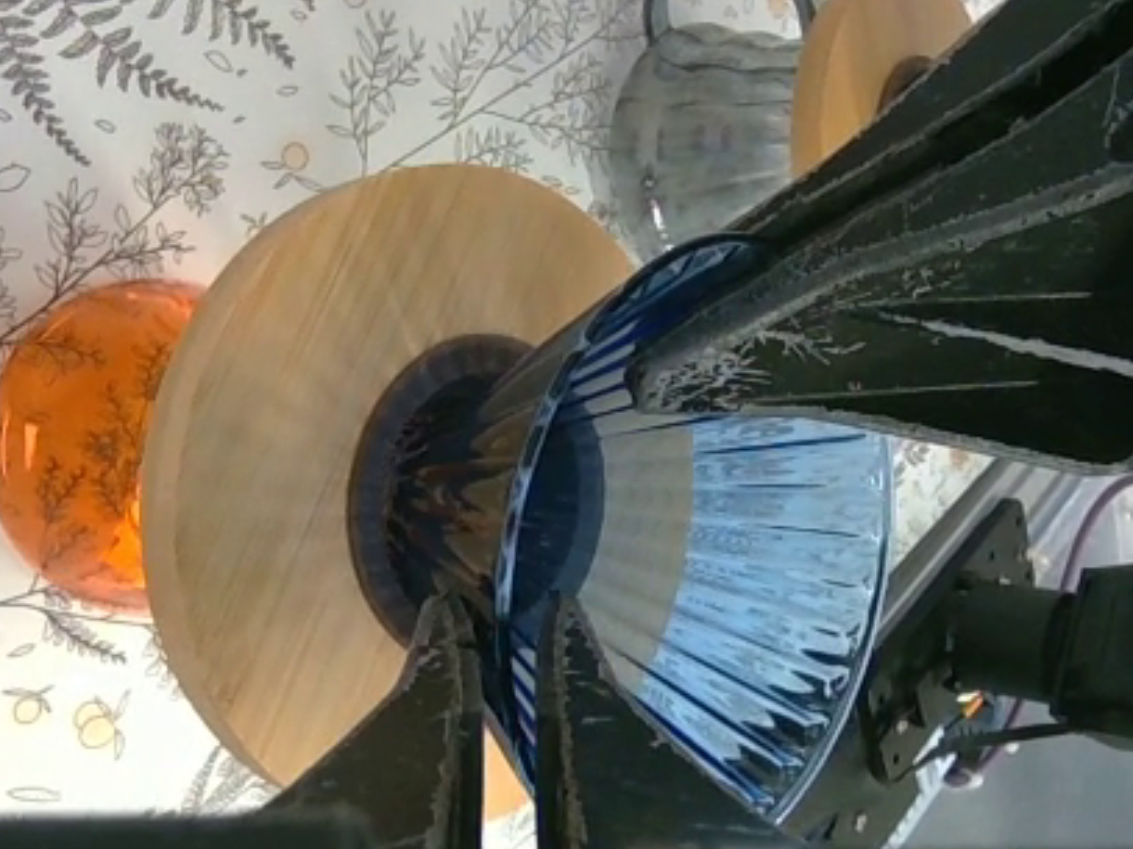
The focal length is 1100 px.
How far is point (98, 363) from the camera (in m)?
0.29
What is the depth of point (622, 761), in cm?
9.0
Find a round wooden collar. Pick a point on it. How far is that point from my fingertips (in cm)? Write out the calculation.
Where the fingertips would meet: at (516, 626), depth ≈ 14.9 cm
Round wooden collar: at (399, 263), depth ≈ 18.0 cm
Forward = object depth − fingertip depth = 18.0 − 14.9 = 3.1 cm
Right of the fingertips ≈ -2.0 cm
Down from the fingertips ≈ -5.6 cm
Distance = √(forward² + right² + down²) = √(3.1² + (-2.0)² + (-5.6)²) = 6.7 cm
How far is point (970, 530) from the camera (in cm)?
63.7
